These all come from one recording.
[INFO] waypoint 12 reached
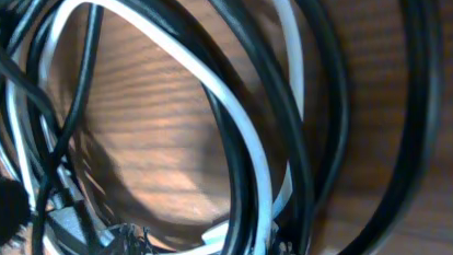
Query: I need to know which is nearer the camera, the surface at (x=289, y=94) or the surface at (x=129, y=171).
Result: The surface at (x=289, y=94).
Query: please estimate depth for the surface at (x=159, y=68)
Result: 4.4 inches.
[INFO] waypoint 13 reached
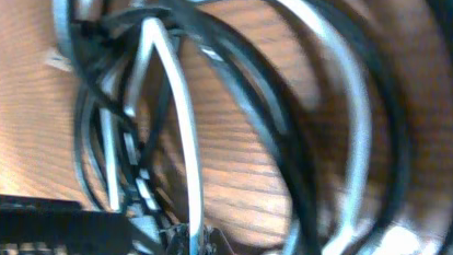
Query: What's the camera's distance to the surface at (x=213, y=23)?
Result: 4.7 inches.
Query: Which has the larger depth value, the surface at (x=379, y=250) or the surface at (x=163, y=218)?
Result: The surface at (x=163, y=218).
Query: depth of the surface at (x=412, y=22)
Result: 3.4 inches.
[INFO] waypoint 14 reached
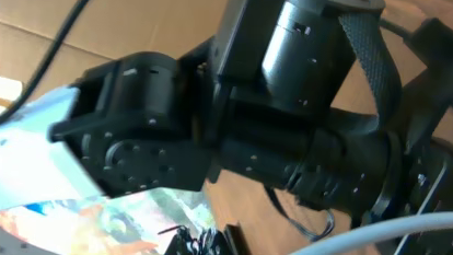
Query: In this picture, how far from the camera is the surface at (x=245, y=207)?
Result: 24.6 inches.
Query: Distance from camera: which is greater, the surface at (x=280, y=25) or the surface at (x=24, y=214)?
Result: The surface at (x=24, y=214).
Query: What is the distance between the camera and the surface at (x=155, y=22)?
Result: 32.2 inches.
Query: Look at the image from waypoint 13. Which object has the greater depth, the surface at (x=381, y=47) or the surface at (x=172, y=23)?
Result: The surface at (x=172, y=23).
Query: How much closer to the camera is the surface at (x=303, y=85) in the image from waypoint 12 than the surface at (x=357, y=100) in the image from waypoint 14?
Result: 13.7 inches.
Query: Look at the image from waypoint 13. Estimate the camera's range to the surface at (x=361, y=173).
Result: 3.9 inches.
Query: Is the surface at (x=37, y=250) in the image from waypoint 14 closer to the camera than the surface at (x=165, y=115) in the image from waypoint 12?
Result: Nope.
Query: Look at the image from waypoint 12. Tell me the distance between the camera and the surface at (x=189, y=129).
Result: 4.4 inches.
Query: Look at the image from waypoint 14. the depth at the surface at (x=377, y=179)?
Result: 8.0 inches.
